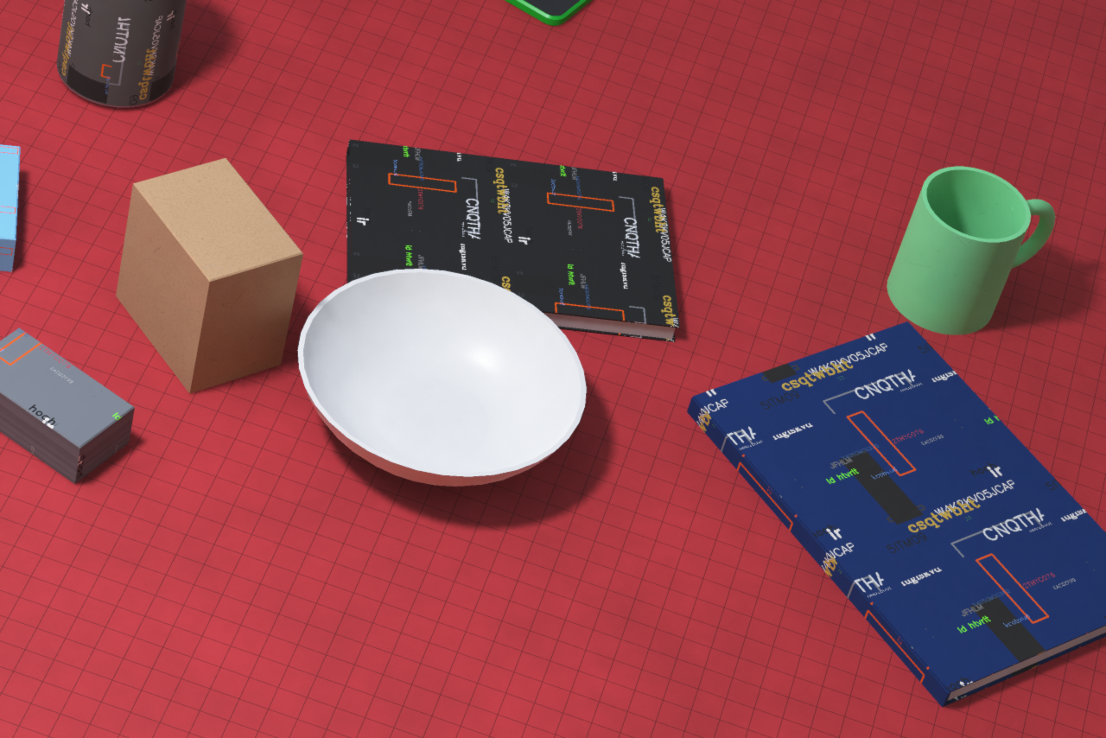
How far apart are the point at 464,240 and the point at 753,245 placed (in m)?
0.195

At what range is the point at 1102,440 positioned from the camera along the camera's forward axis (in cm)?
201.2

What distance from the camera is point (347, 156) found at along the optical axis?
2.056m

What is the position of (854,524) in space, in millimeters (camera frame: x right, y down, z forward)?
(175, 90, 1895)

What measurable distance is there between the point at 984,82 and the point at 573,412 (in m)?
0.519

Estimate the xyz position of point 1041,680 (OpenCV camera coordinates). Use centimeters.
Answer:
(27.8, 17.7, 185.5)

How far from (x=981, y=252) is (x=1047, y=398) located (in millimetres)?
103

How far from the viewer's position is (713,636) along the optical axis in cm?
182.8

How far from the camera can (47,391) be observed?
181.6 cm

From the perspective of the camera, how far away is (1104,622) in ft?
6.167

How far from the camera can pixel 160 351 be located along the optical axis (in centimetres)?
189.5

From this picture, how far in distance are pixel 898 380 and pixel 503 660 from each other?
0.351 metres

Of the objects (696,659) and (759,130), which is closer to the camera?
(696,659)

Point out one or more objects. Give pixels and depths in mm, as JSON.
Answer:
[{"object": "box", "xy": [58, 409], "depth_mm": 1808}, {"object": "book", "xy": [918, 507], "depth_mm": 1916}]

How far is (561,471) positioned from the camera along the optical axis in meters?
1.897

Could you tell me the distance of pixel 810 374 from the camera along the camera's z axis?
6.496 feet

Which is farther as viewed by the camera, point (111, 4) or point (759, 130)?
point (759, 130)

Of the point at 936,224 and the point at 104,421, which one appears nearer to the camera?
the point at 104,421
